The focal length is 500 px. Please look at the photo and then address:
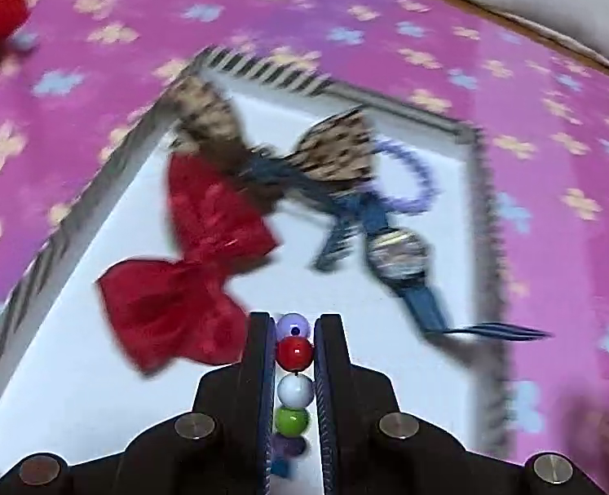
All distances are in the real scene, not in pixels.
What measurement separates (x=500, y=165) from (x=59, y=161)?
1.149ft

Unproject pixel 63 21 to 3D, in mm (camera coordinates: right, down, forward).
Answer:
(-236, -219, 417)

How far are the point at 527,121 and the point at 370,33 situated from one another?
20.2 cm

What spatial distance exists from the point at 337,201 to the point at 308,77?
119mm

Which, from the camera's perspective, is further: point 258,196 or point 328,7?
point 328,7

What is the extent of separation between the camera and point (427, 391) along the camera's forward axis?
0.250 meters

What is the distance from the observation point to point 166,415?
0.211m

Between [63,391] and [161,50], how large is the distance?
324 millimetres

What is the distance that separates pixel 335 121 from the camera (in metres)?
0.302

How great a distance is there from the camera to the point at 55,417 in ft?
0.639

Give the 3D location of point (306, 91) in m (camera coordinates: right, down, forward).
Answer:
(0.002, -0.119, 0.373)

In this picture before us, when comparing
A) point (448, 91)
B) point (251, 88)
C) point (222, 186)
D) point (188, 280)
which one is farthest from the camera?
point (448, 91)

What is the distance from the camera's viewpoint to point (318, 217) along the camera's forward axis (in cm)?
31.5

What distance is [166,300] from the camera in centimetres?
22.4

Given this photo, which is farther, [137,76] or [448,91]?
[448,91]

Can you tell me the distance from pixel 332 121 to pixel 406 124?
9.9 cm

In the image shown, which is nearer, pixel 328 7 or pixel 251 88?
pixel 251 88

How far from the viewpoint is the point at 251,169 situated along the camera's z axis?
283mm

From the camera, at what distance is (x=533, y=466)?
70mm

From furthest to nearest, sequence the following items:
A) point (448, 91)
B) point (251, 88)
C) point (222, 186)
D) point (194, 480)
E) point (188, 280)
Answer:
point (448, 91)
point (251, 88)
point (222, 186)
point (188, 280)
point (194, 480)

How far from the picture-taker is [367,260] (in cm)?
29.8

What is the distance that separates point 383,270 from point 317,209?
2.46 inches

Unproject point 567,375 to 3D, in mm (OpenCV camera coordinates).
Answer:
(163, 82, 276)
